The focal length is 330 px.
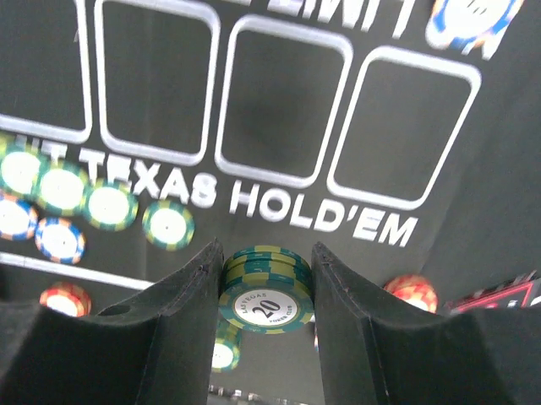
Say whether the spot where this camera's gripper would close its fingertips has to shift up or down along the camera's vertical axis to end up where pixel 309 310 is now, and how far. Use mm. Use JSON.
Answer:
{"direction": "down", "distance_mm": 24}

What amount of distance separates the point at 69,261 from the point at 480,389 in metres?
0.313

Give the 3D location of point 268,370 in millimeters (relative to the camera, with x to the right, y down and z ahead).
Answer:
(-3, 169, 337)

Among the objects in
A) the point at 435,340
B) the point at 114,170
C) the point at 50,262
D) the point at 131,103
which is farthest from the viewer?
the point at 50,262

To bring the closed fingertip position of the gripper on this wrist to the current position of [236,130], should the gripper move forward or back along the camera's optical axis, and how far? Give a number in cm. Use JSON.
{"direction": "forward", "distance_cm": 6.9}

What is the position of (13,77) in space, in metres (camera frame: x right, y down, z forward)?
(-0.165, -0.083, 0.210)

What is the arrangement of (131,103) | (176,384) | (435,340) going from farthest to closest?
(131,103) > (176,384) > (435,340)

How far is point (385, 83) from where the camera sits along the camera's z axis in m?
0.199

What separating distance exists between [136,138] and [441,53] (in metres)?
0.198

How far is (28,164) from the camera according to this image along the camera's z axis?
0.738ft

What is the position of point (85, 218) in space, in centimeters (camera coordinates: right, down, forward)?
(-14.6, 1.0, 26.0)

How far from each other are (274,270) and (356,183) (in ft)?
0.410

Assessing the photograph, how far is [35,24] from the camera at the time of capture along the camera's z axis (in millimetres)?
194

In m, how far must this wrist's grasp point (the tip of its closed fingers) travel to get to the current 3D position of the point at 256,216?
0.101

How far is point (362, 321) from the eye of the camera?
69mm

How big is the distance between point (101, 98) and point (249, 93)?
97 mm

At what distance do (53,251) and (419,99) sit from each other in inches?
11.82

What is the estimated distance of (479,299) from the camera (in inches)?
10.48

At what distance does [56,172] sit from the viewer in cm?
22.8

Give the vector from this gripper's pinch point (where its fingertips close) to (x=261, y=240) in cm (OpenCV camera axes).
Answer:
(-0.6, 0.7, 11.0)

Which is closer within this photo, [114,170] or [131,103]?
[131,103]

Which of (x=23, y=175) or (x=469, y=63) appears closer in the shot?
(x=469, y=63)

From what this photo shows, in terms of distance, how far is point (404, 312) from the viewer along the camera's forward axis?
73 mm

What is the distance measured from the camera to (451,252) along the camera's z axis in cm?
25.4

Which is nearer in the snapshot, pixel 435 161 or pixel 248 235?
pixel 435 161

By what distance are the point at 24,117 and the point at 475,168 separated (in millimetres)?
307

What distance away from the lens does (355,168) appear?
0.226 metres
